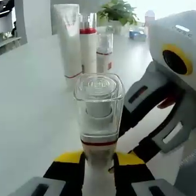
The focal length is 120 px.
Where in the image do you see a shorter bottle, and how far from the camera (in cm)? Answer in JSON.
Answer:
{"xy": [104, 52], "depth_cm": 22.1}

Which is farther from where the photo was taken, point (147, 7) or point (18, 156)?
point (147, 7)

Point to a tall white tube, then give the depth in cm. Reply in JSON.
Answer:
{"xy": [68, 39], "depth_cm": 19.4}

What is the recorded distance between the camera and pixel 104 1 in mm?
1789

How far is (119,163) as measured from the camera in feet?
0.280

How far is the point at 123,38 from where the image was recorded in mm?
773

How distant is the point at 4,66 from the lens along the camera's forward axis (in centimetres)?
44.5

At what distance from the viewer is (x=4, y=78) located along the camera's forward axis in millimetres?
341

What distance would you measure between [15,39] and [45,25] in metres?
0.759

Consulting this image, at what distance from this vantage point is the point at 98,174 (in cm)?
12.9

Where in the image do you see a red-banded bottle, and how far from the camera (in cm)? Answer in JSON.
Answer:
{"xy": [88, 45], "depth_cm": 23.6}

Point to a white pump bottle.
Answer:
[98,115]

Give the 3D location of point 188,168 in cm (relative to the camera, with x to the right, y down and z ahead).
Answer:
(13.8, 10.9, 11.6)

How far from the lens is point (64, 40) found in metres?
0.193

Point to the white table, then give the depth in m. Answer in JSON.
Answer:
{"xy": [17, 109], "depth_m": 0.219}

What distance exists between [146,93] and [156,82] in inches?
0.66

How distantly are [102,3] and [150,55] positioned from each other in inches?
87.11

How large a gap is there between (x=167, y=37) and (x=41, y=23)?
2802 mm

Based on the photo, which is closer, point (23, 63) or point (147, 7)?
point (23, 63)

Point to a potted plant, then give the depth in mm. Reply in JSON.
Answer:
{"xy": [118, 10], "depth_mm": 783}

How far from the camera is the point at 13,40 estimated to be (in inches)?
65.52

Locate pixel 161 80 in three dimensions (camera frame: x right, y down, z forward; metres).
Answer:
(0.070, -0.019, 0.115)

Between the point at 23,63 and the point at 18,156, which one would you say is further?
the point at 23,63
